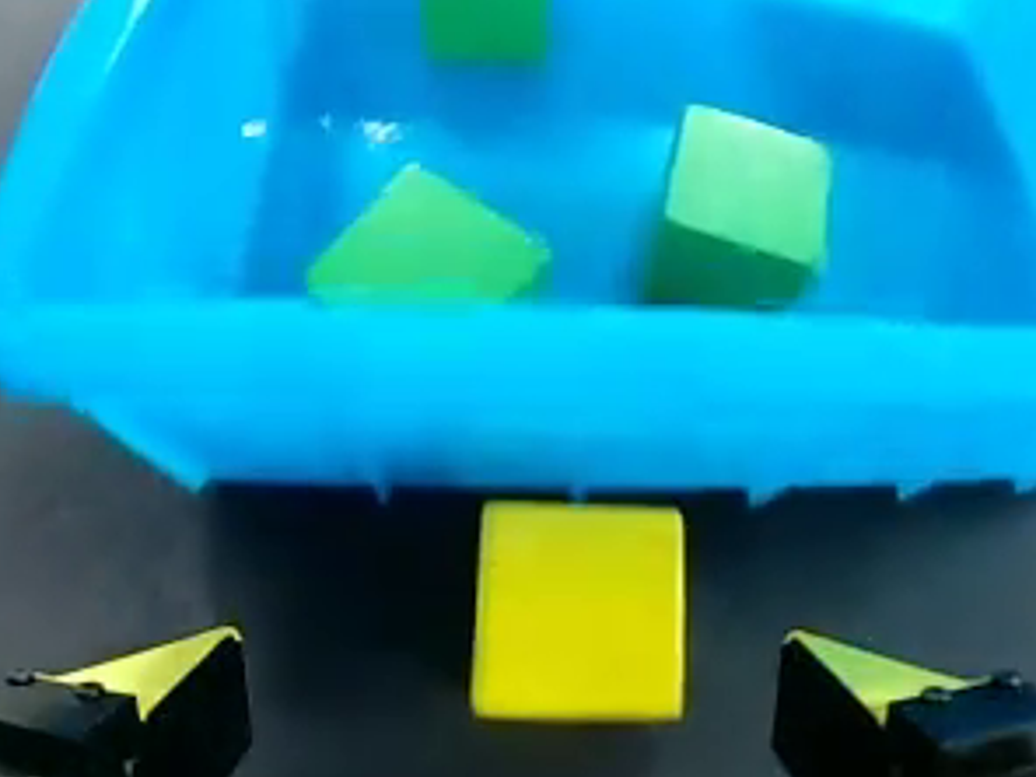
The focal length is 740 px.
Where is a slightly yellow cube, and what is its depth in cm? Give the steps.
Position in the image: (582, 586)
Edge pixels: (477, 610), (680, 610)
Span in pixels = 680 - 477 = 203 px
Real span ~ 2.9 cm
Depth = focal length * real span / span in pixels = 740 * 2.9 / 203 = 10.6 cm
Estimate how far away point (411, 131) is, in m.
0.16
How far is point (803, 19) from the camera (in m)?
0.19
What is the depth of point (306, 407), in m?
0.09
